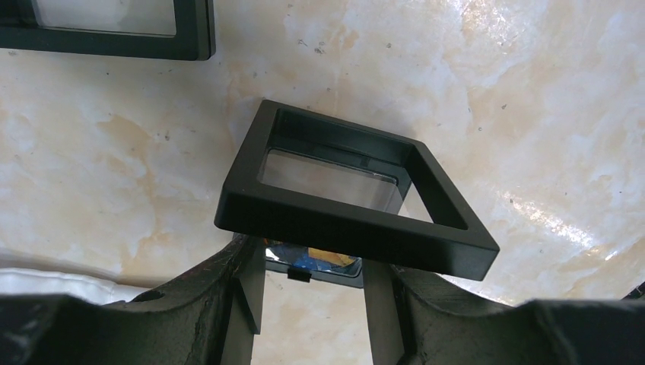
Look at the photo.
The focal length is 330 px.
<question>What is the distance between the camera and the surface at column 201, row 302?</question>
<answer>0.066 m.</answer>
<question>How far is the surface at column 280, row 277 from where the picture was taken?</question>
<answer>0.175 m.</answer>
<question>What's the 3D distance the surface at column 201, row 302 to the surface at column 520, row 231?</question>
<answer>0.161 m.</answer>
